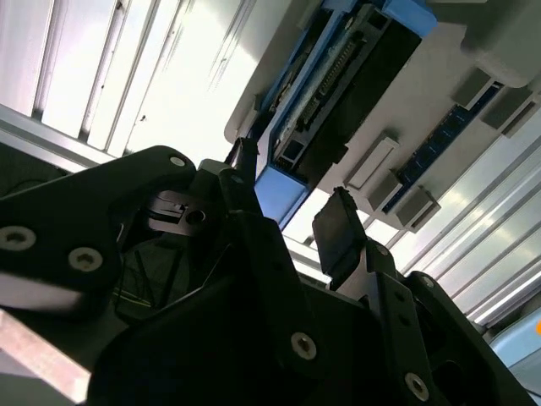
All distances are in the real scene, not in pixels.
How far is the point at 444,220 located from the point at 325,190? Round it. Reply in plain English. Close to 13 centimetres.
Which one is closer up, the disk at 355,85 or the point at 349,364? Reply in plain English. The point at 349,364 is the nearer one.
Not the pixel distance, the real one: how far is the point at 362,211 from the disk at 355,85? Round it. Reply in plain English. Roughly 23 centimetres.
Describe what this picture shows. A black robot gripper reaches toward a blue-framed device with a dark body, which sits in a light grey fixture over a ridged silver metal surface.
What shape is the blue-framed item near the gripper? It is a long rectangular block.
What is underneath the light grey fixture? A ridged silver metal surface
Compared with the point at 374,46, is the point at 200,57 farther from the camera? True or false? True.
